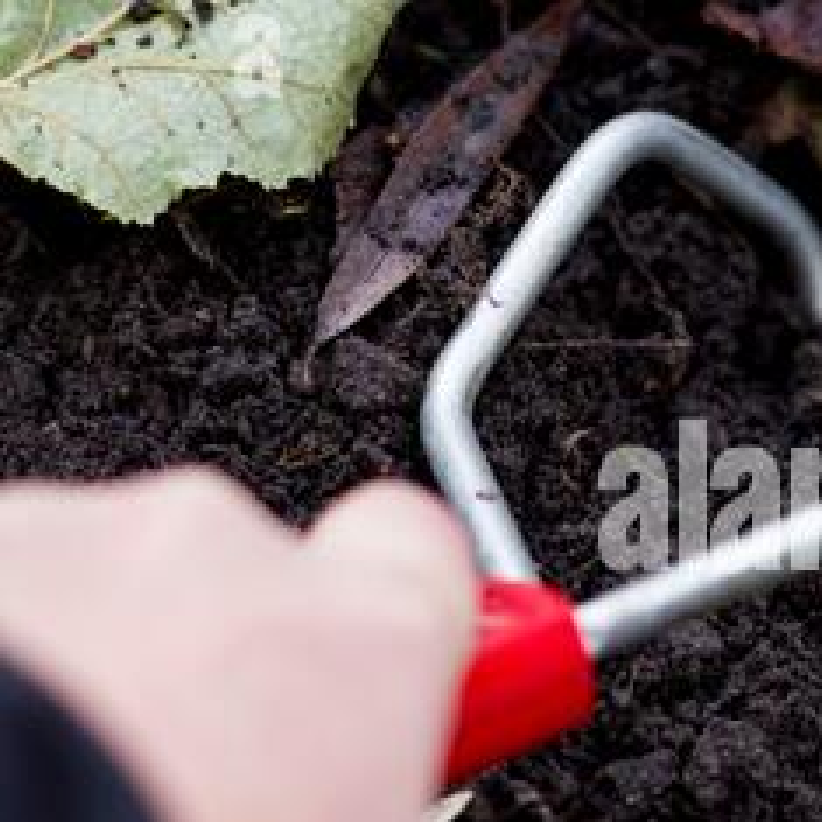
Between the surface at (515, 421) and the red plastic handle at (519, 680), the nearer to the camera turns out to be the red plastic handle at (519, 680).
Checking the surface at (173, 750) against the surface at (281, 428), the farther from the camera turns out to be the surface at (281, 428).
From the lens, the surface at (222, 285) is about 70 cm away.
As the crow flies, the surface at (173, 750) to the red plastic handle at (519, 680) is 9 cm.
